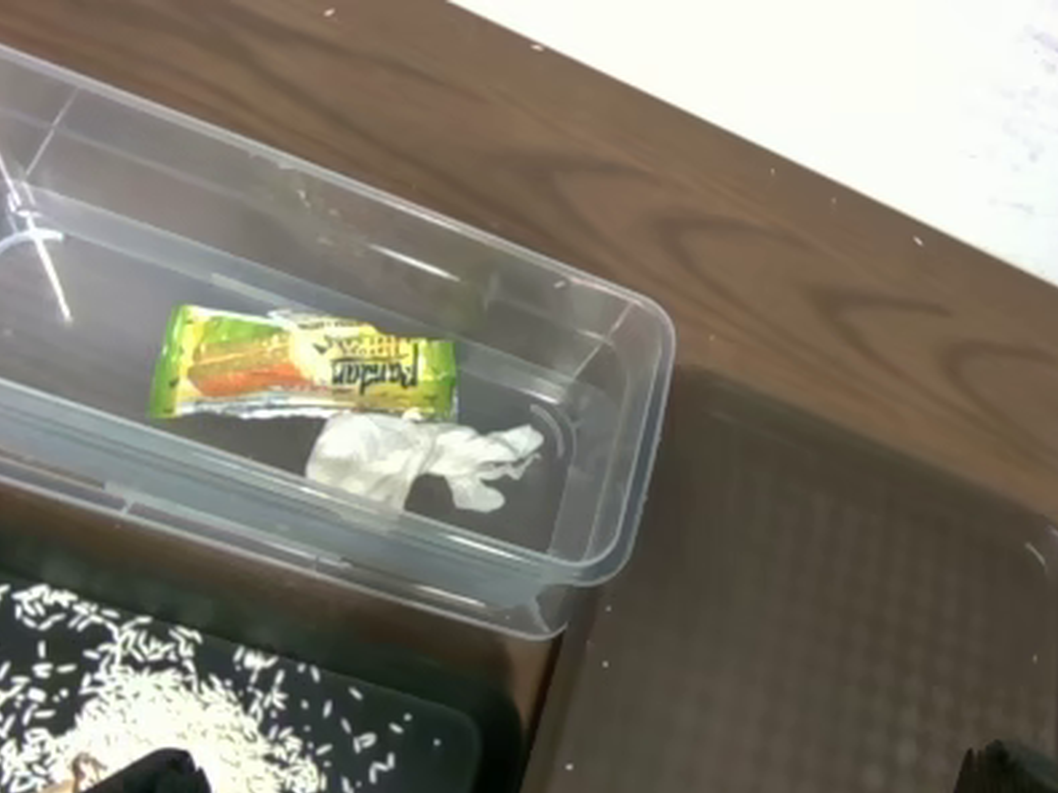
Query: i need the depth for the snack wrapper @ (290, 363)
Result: Roughly 16.1 in from the viewpoint.
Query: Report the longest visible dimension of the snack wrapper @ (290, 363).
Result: Somewhere around 5.2 in.
